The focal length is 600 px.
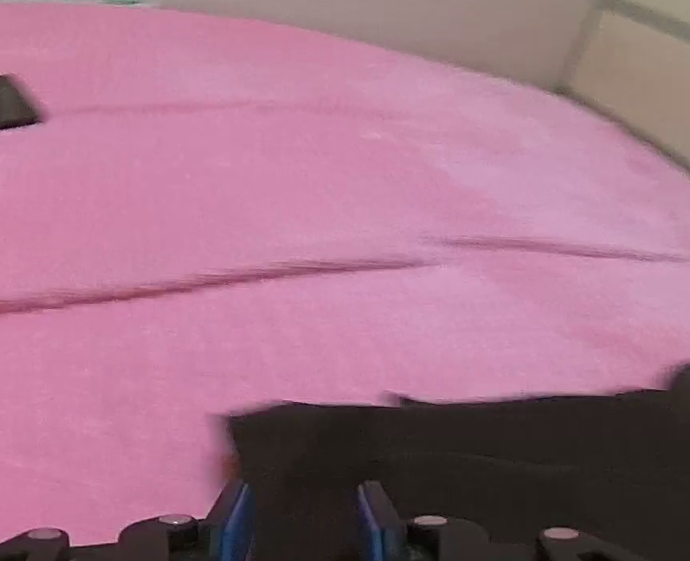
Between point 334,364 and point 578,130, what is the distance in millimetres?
1017

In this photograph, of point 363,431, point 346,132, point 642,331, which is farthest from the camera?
point 346,132

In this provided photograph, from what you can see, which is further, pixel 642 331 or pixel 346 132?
pixel 346 132

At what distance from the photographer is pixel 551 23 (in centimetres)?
144.4

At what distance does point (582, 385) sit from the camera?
1.106ft

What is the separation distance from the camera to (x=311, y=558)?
16.8cm

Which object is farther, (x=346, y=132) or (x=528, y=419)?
(x=346, y=132)

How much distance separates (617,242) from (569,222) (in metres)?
0.058

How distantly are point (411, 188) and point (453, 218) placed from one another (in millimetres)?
54

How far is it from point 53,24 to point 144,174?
625 mm

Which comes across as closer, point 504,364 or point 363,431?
point 363,431

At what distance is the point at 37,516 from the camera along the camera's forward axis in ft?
0.571

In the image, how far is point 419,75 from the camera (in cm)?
106.7

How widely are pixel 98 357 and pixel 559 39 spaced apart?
1578 mm

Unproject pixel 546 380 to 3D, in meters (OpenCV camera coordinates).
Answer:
(0.117, 0.056, 0.331)

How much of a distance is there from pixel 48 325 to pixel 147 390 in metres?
0.064

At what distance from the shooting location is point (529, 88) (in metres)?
1.429

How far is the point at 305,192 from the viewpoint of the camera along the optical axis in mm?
459

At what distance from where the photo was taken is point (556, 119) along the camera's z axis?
44.63 inches

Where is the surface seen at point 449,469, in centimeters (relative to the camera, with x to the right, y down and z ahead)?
(3.9, 6.8, 20.9)

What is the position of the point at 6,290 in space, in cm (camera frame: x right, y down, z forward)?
(-16.9, 0.1, 26.8)

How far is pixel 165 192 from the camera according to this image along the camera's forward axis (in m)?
0.401

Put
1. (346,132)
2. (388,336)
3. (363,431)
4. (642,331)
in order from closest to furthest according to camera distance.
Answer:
(363,431)
(388,336)
(642,331)
(346,132)
